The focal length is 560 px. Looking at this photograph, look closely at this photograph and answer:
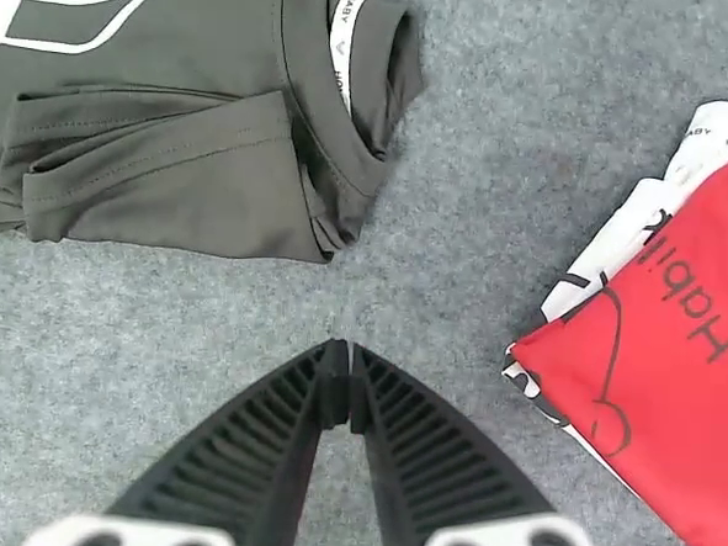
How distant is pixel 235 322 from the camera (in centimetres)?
27.0

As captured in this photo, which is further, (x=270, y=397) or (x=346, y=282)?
(x=346, y=282)

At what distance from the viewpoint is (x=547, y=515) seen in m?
0.081

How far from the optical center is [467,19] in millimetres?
257

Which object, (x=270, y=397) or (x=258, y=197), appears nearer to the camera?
(x=270, y=397)

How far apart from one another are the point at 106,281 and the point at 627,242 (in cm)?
24.0

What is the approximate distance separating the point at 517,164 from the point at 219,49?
0.148 metres

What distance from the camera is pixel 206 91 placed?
25.3 cm

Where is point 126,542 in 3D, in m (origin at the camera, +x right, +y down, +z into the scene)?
(-0.030, 0.033, 0.071)

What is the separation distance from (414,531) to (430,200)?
20.4 cm

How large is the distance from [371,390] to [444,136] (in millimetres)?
177

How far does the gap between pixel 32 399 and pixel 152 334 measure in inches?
2.51

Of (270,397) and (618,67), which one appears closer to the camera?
(270,397)

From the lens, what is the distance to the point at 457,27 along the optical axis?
0.257 metres

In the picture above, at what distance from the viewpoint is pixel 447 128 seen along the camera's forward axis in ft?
0.865

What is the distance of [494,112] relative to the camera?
0.868 feet

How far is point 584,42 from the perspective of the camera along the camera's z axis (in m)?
0.263

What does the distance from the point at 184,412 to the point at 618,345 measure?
0.203m

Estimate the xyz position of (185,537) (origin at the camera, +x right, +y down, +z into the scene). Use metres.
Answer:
(-0.023, 0.033, 0.072)

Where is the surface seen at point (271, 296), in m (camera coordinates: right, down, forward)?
(-0.044, 0.011, 0.269)

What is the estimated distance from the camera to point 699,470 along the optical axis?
0.233 m
